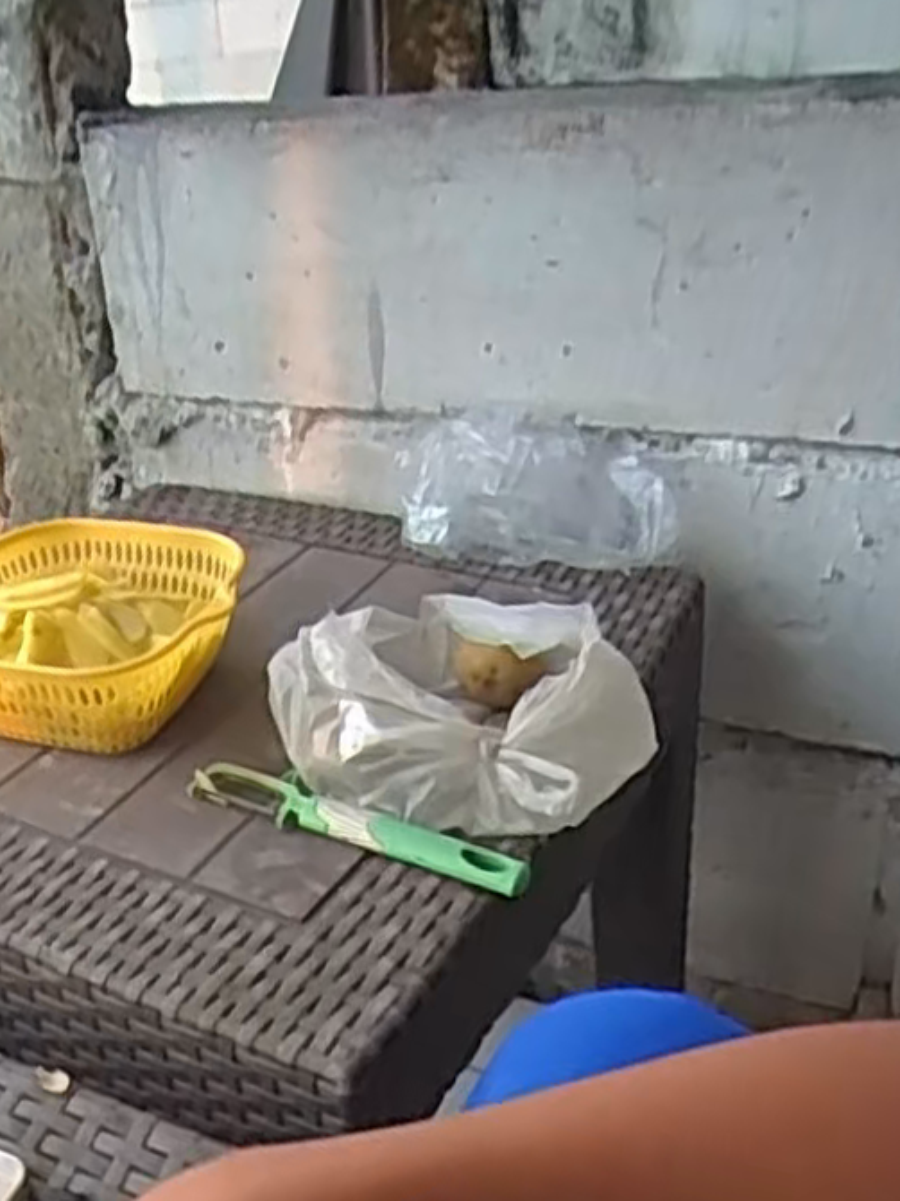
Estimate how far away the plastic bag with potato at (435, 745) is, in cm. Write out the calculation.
Edges: (270, 714), (653, 714)
Actual span ≈ 19.0 cm
Apparent span = 653 − 270 = 383 px
Focal length ≈ 1260 px
Depth = focal length × actual span / apparent span = 1260 × 19.0 / 383 = 62.5 cm
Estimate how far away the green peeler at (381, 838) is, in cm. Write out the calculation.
Edges: (199, 769), (526, 888)
Actual span ≈ 16.6 cm
Apparent span = √((526 − 199)² + (888 − 769)²) = 348 px
Depth = focal length × actual span / apparent span = 1260 × 16.6 / 348 = 60.1 cm
